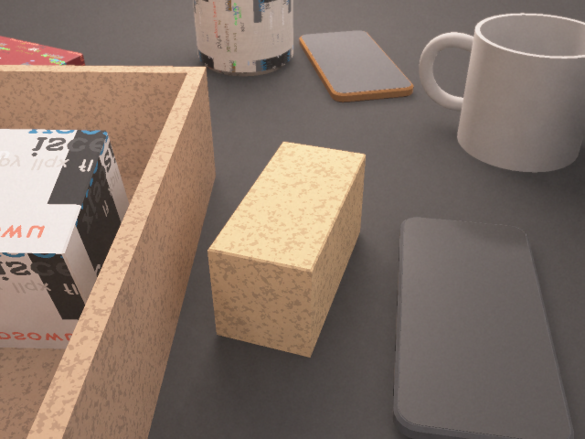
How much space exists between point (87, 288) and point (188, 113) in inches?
4.28

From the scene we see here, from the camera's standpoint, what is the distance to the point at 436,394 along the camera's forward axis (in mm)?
255

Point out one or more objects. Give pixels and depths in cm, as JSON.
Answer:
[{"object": "mug", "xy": [517, 91], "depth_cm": 38.3}, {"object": "phone", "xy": [354, 67], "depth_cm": 53.6}]

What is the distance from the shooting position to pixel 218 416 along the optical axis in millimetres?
256

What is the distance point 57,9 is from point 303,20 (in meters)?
0.28

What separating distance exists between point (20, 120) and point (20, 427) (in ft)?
0.67

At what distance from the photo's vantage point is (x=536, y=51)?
0.44m

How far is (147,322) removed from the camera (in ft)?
0.81

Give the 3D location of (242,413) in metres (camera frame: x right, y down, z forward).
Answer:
(-0.021, 0.081, 0.257)

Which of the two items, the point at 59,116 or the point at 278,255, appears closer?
the point at 278,255

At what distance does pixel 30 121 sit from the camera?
0.38 metres

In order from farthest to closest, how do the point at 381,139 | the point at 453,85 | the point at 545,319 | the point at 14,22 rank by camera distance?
the point at 14,22
the point at 453,85
the point at 381,139
the point at 545,319

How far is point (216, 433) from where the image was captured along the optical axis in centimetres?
25.0

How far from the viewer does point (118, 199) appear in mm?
294

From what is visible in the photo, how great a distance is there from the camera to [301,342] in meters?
0.28

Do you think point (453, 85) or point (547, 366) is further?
point (453, 85)

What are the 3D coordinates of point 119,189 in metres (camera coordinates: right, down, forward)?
(-0.082, -0.014, 0.295)

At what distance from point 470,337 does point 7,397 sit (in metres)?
0.20
